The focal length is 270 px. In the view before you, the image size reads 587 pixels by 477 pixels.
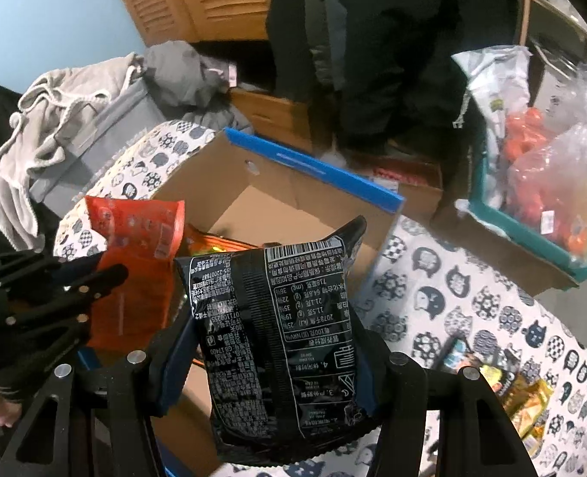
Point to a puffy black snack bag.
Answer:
(279,340)

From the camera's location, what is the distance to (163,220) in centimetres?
22.1

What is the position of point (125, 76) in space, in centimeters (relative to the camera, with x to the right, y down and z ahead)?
(-38.6, -38.9, 44.8)

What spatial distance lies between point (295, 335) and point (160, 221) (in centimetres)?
18.2

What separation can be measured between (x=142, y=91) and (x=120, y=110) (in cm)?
6.3

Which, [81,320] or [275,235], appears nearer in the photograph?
[81,320]

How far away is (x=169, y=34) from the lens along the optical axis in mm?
666

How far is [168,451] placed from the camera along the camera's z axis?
0.154 m

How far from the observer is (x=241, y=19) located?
51.3 centimetres

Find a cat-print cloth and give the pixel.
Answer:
[451,289]

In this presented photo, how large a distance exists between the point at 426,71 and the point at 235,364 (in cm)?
54.7

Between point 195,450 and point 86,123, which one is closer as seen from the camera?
point 195,450

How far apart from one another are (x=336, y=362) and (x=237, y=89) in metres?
0.942

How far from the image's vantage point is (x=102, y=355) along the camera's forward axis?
7.90 inches

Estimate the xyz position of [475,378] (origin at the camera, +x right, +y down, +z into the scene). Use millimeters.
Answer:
(61, 45, 63)

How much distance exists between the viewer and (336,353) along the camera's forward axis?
0.089 m

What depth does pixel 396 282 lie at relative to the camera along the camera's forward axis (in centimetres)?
28.8

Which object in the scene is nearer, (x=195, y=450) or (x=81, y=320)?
(x=81, y=320)

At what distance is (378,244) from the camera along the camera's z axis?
0.302 metres

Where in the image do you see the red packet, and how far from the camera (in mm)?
[137, 259], 204 mm
